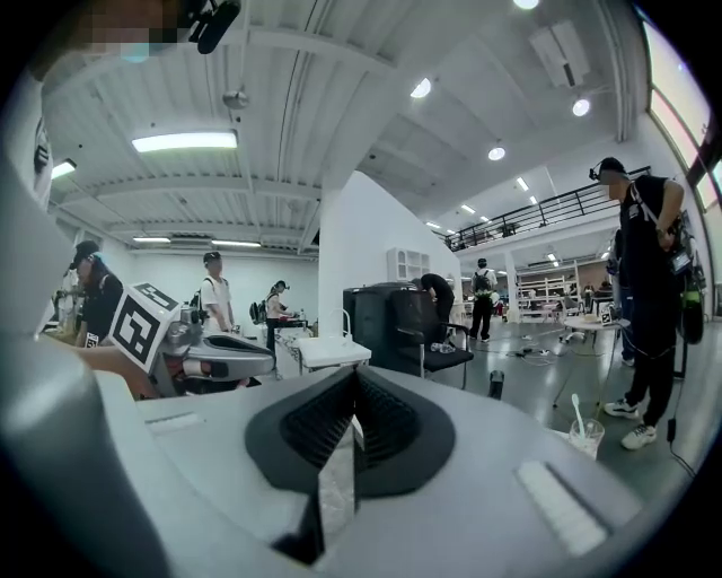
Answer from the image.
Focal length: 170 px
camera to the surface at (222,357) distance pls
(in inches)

6 inches.

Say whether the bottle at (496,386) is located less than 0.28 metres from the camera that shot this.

No.

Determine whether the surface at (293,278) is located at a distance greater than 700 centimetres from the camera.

No.

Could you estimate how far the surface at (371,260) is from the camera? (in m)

3.12 metres.

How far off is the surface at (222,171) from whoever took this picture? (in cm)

179 centimetres.

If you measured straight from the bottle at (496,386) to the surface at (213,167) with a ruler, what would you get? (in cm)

333 centimetres.

